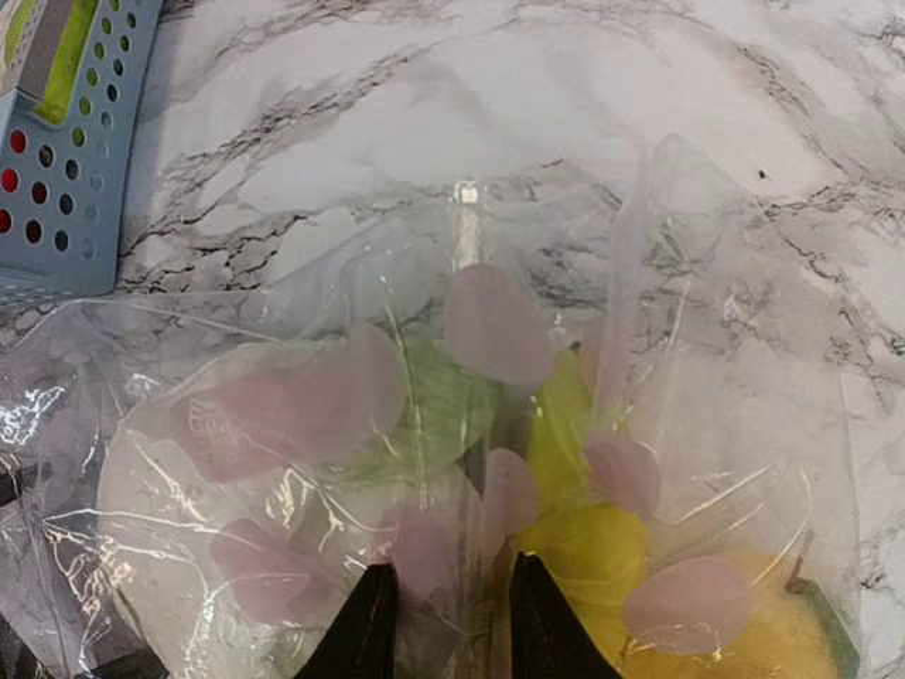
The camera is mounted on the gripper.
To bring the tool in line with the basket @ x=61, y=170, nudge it left.
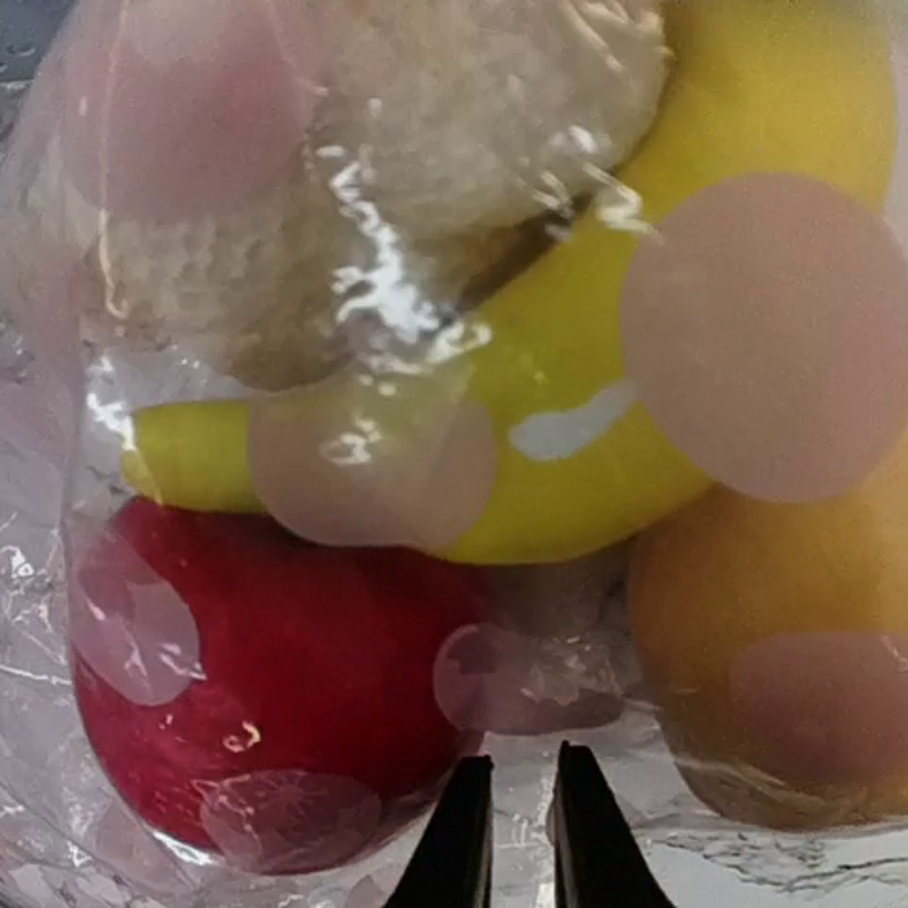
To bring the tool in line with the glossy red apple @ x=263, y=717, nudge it left.
